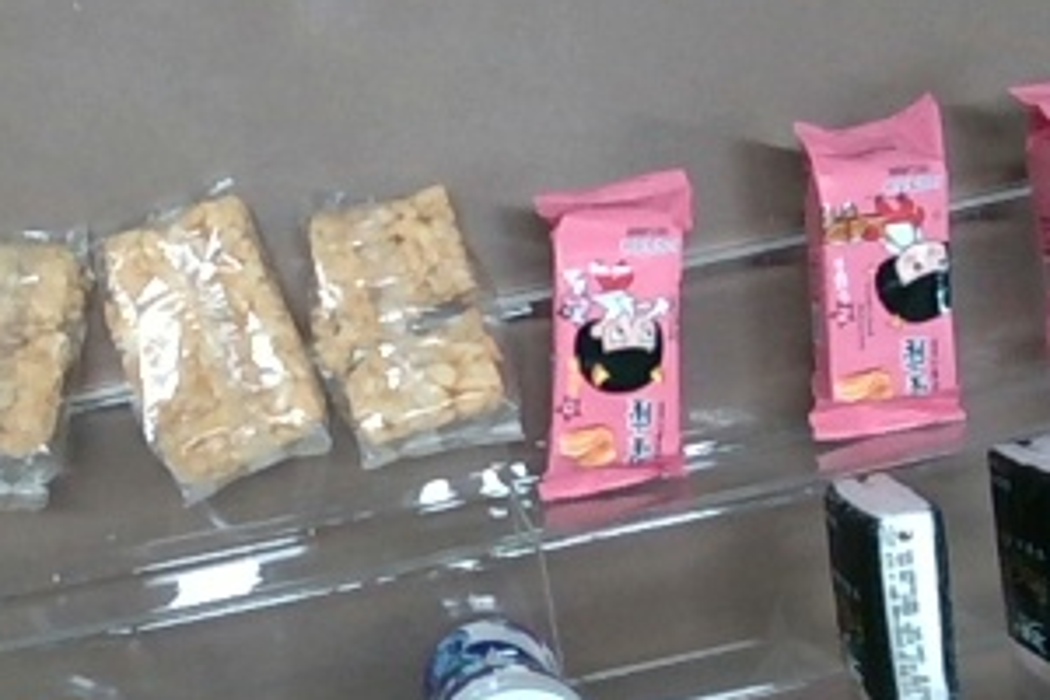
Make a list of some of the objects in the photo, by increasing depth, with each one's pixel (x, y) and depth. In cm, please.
pink snack package: [617, 250], 50.2 cm
pink snack package: [887, 362], 50.8 cm
wrapped rice cracker snack: [222, 379], 53.1 cm

